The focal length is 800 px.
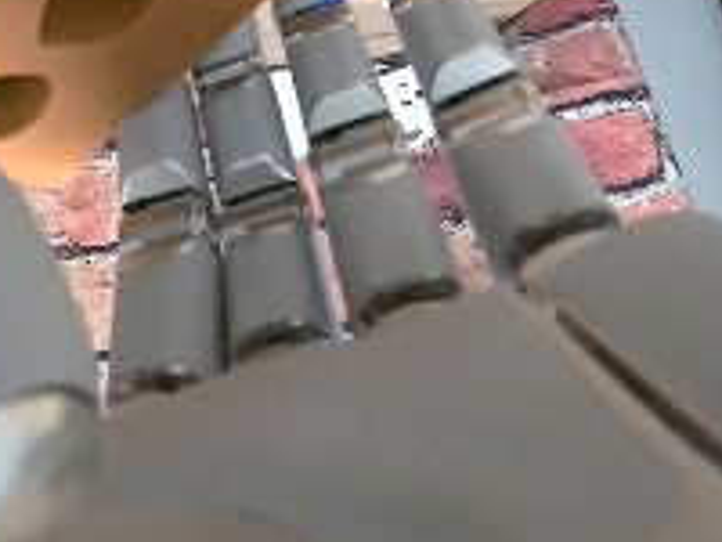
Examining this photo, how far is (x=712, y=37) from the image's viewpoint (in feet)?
5.89

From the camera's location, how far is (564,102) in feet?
2.28

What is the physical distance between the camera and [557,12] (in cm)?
70.5

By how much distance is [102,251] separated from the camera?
21.45 inches
